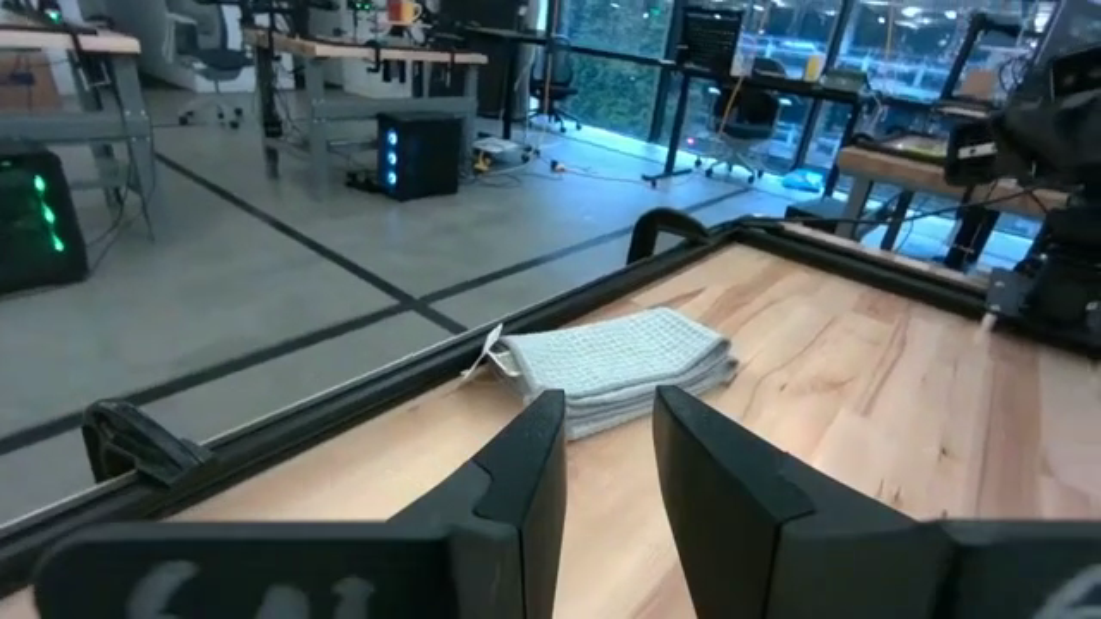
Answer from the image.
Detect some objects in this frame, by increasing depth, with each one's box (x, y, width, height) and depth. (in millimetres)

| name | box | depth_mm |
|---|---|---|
| folded white cloth | [501, 308, 235, 132] | 410 |
| black computer tower | [0, 141, 88, 153] | 2061 |
| gray workbench | [0, 10, 157, 222] | 2191 |
| gray workbench | [244, 29, 243, 170] | 3170 |
| black computer tower | [377, 112, 86, 89] | 3450 |
| black monitor | [678, 7, 65, 70] | 3996 |
| black office chair | [175, 5, 78, 124] | 4288 |
| black office chair | [705, 58, 79, 124] | 4549 |
| black office chair | [528, 36, 53, 96] | 5376 |

